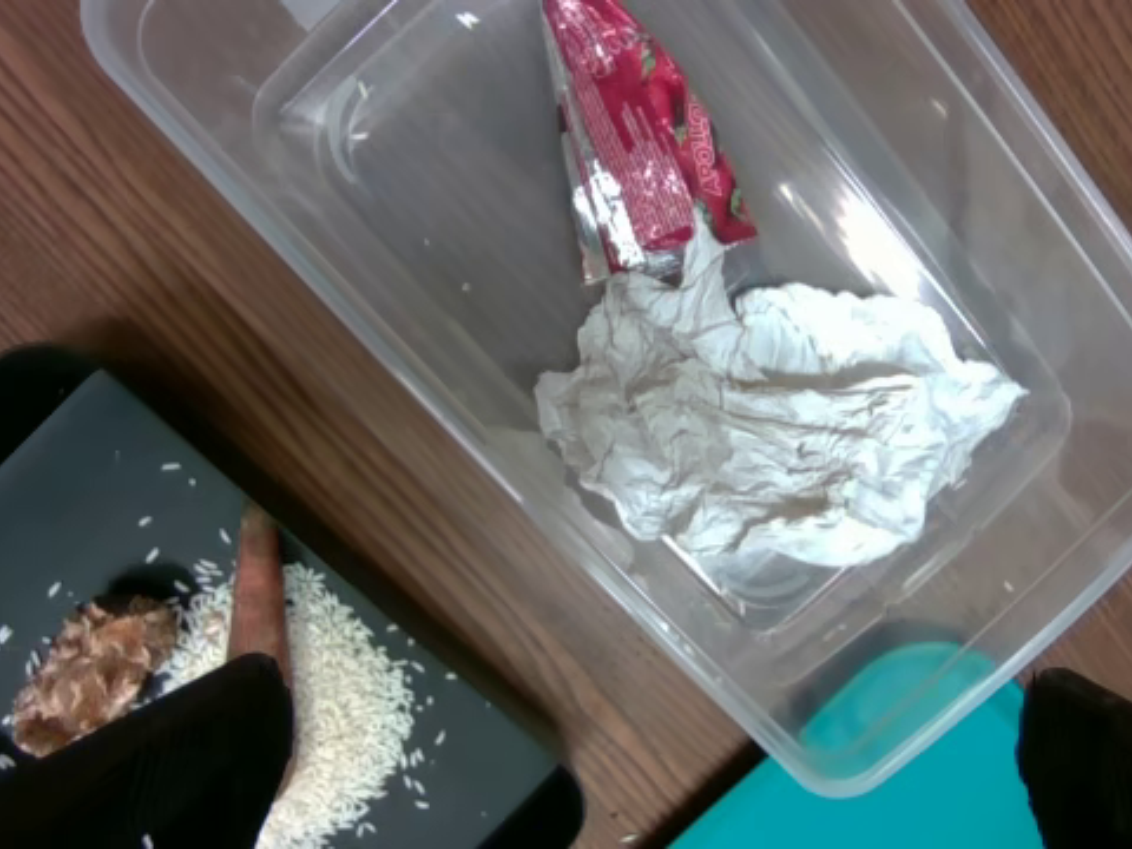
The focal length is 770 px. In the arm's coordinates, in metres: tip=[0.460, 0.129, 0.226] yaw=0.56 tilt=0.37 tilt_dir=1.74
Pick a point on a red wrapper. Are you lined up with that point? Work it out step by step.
Red wrapper: pixel (647, 166)
Going straight down, the gripper lands at: (582, 461)
Error right in the image ≈ 0.024 m
Error up in the image ≈ 0.106 m
Image right, in the arm's axes = (cos(yaw), sin(yaw)) = (cos(0.56), sin(0.56)) = (0.847, 0.531)
Image up, in the arm's axes = (-sin(yaw), cos(yaw)) = (-0.531, 0.847)
Move = error right * image right + error up * image up = 0.024 * (0.847, 0.531) + 0.106 * (-0.531, 0.847) = (-0.036, 0.103) m
New position = tip + move = (0.460, 0.129) + (-0.036, 0.103) = (0.424, 0.232) m
Length of the move = sqrt((-0.036)^2 + 0.103^2) = 0.109 m
Lined up (within 0.02 m)? 0.109 >= 0.02, so no
